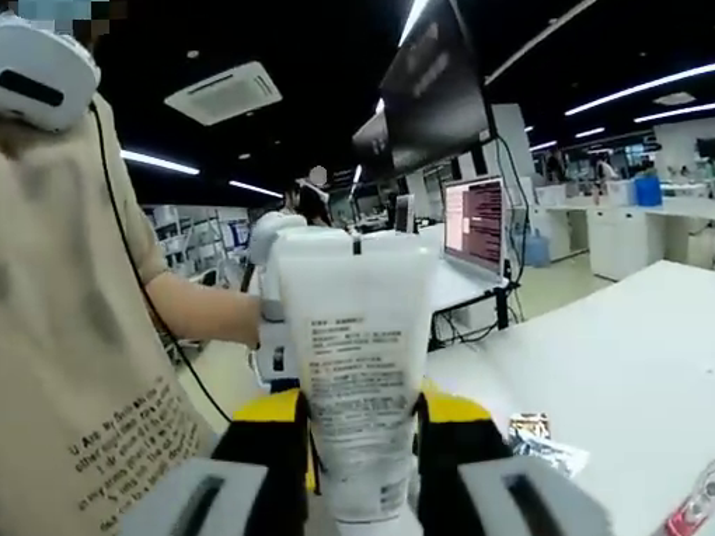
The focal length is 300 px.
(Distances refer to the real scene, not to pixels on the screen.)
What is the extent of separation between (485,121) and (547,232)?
3.417 metres

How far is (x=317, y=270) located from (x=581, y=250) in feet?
13.103

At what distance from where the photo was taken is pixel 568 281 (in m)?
2.440

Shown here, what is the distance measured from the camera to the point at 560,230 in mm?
3014

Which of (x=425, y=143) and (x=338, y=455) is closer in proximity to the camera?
(x=338, y=455)

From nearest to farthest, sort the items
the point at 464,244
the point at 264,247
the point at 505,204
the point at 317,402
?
the point at 317,402 → the point at 264,247 → the point at 505,204 → the point at 464,244

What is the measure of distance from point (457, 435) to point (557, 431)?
39.1cm

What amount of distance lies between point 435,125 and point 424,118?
0.068 metres

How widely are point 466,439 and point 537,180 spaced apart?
4326 mm

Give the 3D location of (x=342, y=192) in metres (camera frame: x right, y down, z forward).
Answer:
(-0.239, -1.202, 4.615)

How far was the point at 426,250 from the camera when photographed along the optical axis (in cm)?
8.5

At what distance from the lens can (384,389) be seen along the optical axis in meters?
0.100

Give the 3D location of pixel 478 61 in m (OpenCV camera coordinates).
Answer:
(0.201, -0.346, 0.372)

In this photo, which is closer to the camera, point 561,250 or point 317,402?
point 317,402

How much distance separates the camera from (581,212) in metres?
2.778

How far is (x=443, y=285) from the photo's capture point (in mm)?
709

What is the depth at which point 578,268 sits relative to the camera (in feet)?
8.712

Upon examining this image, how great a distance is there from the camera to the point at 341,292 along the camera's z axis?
0.281 ft

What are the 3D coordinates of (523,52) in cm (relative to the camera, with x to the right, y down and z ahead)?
(190.9, -249.4, 231.2)

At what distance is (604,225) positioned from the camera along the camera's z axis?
2021 mm

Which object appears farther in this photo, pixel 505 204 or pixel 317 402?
pixel 505 204

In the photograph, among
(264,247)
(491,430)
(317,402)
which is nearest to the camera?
(491,430)

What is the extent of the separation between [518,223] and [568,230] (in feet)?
2.367
